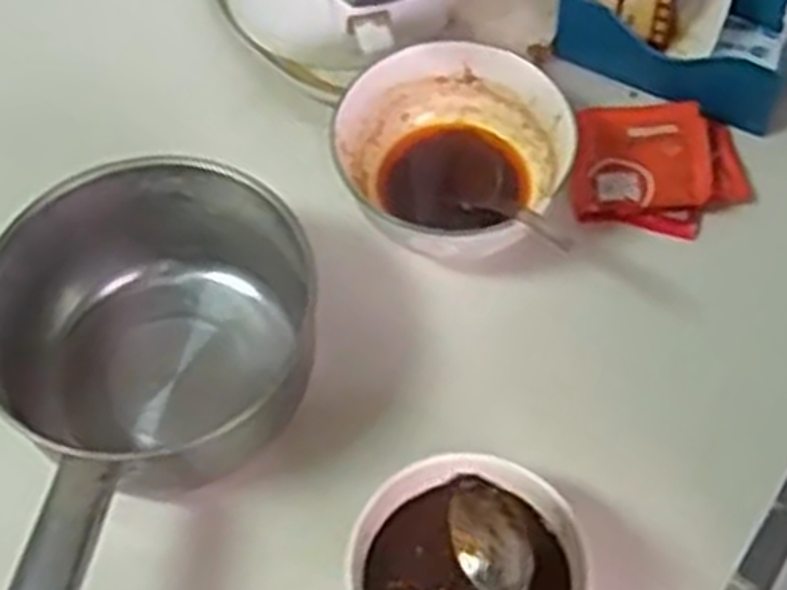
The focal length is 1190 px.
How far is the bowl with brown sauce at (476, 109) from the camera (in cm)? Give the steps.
Edge pixels: (330, 146), (577, 146)
Physical size ~ 13.2 cm
Size in the image = 577 - 330 = 247 px
Distance from the camera = focal length * physical size / size in the image = 1190 * 13.2 / 247 = 63.6 cm
